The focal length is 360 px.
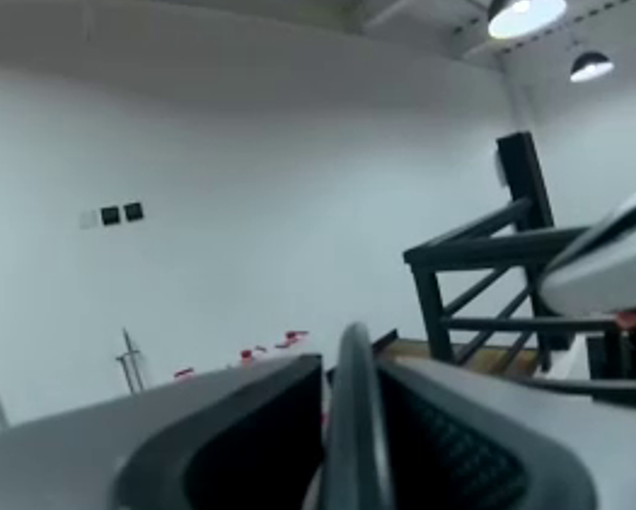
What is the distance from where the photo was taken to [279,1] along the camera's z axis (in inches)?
91.41

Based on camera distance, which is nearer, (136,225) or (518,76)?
(136,225)

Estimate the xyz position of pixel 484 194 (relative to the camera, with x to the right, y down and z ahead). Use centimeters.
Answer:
(204.8, -69.8, 418.0)

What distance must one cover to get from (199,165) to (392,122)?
1.911 m

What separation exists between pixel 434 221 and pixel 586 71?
7.764ft

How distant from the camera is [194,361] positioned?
6.183 ft

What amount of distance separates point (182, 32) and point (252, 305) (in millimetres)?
1687

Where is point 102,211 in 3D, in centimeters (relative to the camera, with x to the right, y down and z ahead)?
(-103.5, -17.9, 162.2)

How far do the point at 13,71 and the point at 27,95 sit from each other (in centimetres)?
14.5

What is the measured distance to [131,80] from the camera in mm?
1694

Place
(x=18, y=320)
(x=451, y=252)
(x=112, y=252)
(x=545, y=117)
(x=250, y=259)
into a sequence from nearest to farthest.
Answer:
(x=451, y=252), (x=18, y=320), (x=112, y=252), (x=250, y=259), (x=545, y=117)

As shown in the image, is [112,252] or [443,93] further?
[443,93]

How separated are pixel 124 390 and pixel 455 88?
437.2 cm

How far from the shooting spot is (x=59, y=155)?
1479 mm

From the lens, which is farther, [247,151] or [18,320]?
[247,151]

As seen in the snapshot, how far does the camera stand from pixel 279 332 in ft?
7.334

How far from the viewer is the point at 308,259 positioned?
241.3 cm

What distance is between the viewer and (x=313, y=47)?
254.5 cm

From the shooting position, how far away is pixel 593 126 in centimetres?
339.8

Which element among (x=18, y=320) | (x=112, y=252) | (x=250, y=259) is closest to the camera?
(x=18, y=320)

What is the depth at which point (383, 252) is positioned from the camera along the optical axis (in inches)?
113.82

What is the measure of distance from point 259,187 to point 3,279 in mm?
1433

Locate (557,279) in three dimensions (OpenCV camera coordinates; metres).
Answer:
(0.131, 0.017, 0.181)
